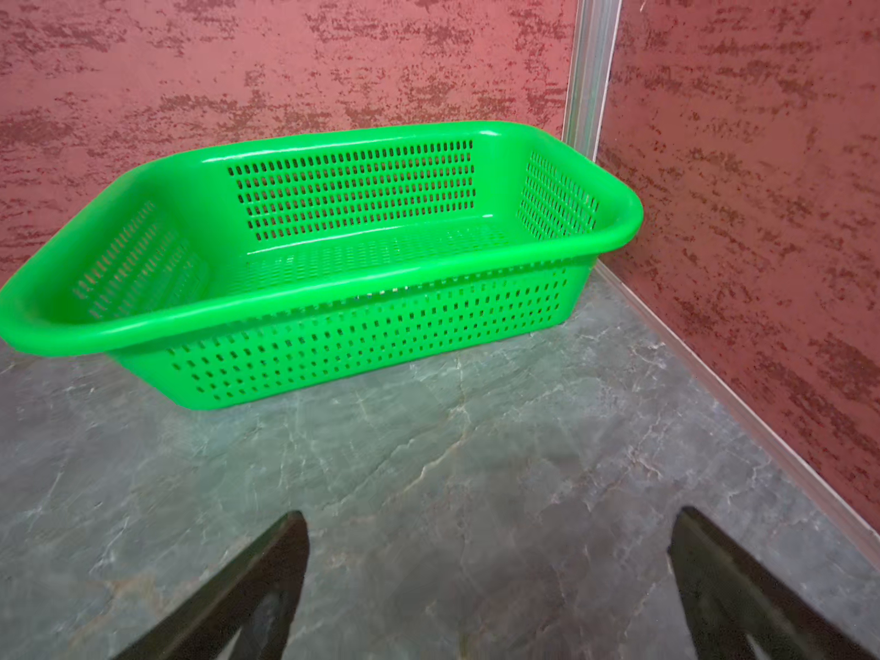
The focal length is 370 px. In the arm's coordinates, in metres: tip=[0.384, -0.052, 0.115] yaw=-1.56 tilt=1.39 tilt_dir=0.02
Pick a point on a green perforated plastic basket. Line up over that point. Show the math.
Green perforated plastic basket: at (261, 269)
Where the gripper would land: (489, 658)
Error right in the picture ≈ -0.219 m
Error up in the picture ≈ 0.276 m
Picture right, in the arm's axes = (cos(yaw), sin(yaw)) = (cos(-1.56), sin(-1.56)) = (0.011, -1.000)
Picture up, in the arm's axes = (-sin(yaw), cos(yaw)) = (1.000, 0.011)
Move = error right × picture right + error up × picture up = -0.219 × (0.011, -1.000) + 0.276 × (1.000, 0.011) = (0.274, 0.222) m
New position = tip + move = (0.384, -0.052) + (0.274, 0.222) = (0.658, 0.170) m
Length of the move = √(0.274² + 0.222²) = 0.353 m
Lined up before the move (within 0.02 m)? 0.353 ≥ 0.02, so no
